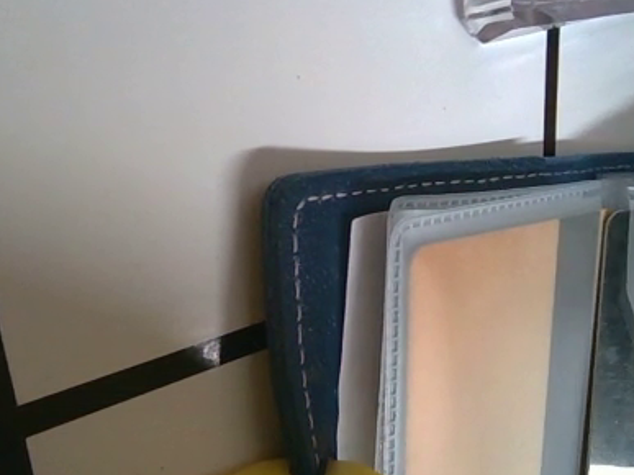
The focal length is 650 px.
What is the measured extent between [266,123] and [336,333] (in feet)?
0.095

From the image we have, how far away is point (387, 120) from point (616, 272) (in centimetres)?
5.5

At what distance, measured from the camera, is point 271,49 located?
80mm

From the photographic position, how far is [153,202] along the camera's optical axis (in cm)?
7.4

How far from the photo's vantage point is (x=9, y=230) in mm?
65

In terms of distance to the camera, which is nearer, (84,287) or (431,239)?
(84,287)

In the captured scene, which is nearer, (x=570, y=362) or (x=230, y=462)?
(x=230, y=462)

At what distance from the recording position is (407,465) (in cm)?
9.6

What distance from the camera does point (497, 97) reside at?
109 millimetres

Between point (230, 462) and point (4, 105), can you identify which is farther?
point (230, 462)

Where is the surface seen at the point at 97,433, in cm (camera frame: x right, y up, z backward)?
(-2.6, -2.3, -7.4)

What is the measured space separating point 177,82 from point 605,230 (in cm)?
7.9

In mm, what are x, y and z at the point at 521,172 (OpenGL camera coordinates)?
(34, 11, -108)

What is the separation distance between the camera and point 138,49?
0.070m

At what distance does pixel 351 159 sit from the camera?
0.091 m

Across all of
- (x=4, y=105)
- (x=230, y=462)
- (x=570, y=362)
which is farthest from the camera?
(x=570, y=362)

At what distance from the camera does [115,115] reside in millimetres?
70

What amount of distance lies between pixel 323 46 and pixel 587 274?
62 millimetres

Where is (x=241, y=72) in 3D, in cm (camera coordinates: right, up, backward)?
(-0.9, 2.0, -7.8)

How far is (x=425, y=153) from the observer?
0.330 feet

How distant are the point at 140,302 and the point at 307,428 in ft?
0.093

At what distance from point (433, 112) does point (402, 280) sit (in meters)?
0.028

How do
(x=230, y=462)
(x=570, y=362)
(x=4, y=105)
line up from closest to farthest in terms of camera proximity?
(x=4, y=105) < (x=230, y=462) < (x=570, y=362)
